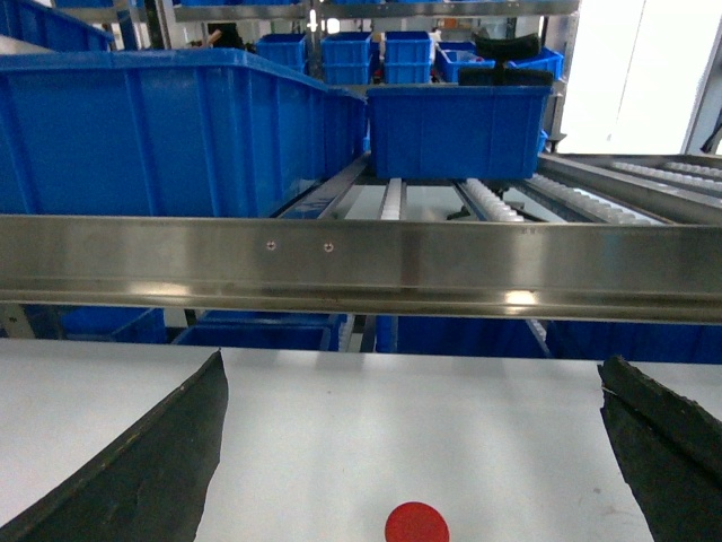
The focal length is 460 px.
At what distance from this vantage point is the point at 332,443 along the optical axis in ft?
1.368

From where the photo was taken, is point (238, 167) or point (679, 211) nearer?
point (238, 167)

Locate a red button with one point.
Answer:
(416, 525)

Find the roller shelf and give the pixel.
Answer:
(361, 265)

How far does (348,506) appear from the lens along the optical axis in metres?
0.360

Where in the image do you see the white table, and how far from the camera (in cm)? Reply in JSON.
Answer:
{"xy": [395, 419], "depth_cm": 44.0}

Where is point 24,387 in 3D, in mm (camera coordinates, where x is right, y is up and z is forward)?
(-381, -116, 499)

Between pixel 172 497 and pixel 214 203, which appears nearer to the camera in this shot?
pixel 172 497

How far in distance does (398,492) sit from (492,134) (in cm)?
73.2

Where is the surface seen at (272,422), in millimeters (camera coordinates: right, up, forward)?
(-96, -135, 439)

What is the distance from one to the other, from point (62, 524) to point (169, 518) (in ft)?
0.070

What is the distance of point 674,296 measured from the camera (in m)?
0.418

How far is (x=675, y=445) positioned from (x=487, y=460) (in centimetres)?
34.7

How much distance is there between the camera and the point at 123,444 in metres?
0.071

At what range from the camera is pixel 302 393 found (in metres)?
0.473

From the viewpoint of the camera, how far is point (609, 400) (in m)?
0.098

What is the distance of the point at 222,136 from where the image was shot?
0.423m

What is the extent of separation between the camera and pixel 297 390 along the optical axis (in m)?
0.477

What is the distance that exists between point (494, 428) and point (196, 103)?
1.324 feet
